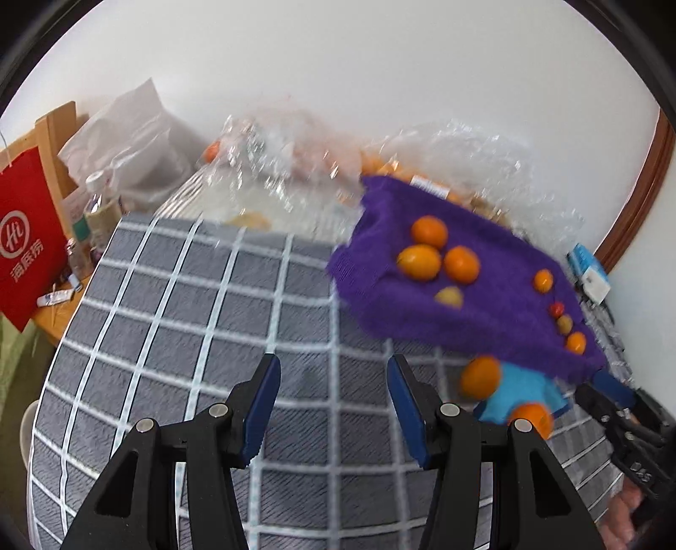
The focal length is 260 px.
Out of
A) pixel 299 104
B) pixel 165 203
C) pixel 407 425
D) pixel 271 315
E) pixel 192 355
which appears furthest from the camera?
pixel 299 104

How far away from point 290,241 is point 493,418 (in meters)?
0.228

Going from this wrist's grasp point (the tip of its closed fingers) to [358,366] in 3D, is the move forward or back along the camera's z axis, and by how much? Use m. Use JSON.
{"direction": "forward", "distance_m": 0.039}

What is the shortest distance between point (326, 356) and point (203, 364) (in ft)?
0.264

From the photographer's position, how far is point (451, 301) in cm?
19.3

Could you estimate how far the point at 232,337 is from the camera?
0.533 feet

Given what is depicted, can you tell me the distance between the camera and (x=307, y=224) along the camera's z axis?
0.829 ft

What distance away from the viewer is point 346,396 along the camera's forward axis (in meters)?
0.153

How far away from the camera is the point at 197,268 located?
0.184m

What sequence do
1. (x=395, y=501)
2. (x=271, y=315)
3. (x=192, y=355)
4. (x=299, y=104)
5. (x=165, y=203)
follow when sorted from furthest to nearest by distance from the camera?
(x=299, y=104)
(x=165, y=203)
(x=271, y=315)
(x=192, y=355)
(x=395, y=501)

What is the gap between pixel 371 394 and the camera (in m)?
0.159

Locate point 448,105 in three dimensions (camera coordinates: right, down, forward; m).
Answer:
(0.193, -0.316, 0.320)

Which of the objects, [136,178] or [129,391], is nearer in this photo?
[129,391]

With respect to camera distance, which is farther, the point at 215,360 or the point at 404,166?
the point at 404,166

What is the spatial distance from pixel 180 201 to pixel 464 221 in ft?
1.185

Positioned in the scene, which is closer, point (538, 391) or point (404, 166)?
point (538, 391)

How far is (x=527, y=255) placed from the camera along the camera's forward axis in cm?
31.9

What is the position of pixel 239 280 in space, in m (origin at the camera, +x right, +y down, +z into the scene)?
(-0.072, -0.010, 0.189)

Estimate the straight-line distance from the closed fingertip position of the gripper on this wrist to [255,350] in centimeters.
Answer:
5.9

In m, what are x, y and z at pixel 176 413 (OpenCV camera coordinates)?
(-0.092, 0.070, 0.120)

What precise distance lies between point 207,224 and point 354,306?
14.6 centimetres

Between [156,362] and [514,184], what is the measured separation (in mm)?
547

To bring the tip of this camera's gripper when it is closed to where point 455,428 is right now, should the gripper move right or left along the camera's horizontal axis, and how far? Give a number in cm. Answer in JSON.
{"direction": "right", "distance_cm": 3.7}

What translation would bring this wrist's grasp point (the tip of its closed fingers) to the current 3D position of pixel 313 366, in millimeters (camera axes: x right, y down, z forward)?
(-13, 12, 32)

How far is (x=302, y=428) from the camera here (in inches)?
5.32

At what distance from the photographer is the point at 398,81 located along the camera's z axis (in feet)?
0.997

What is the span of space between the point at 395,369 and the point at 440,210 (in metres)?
0.280
